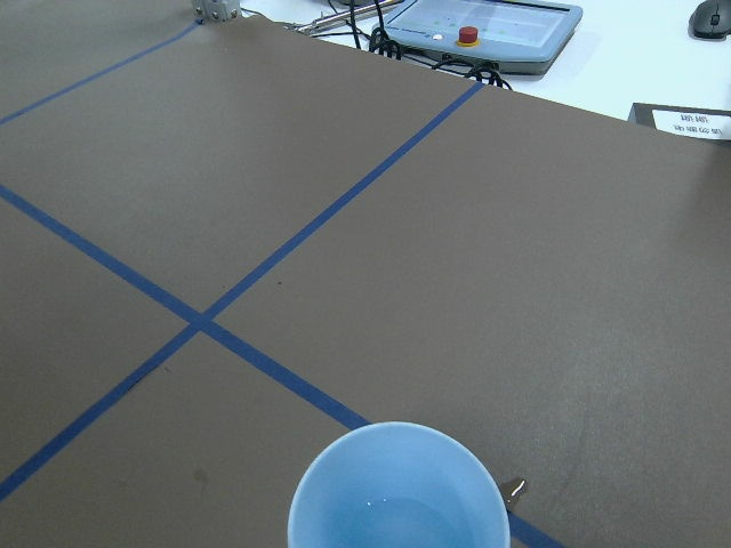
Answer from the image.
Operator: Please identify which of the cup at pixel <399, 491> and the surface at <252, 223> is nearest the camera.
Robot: cup at pixel <399, 491>
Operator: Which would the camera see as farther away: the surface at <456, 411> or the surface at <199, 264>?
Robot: surface at <199, 264>
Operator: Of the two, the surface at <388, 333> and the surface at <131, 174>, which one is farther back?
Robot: surface at <131, 174>
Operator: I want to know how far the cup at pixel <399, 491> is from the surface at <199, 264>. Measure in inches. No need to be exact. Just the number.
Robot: 9
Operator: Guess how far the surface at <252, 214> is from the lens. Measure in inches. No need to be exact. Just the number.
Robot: 17
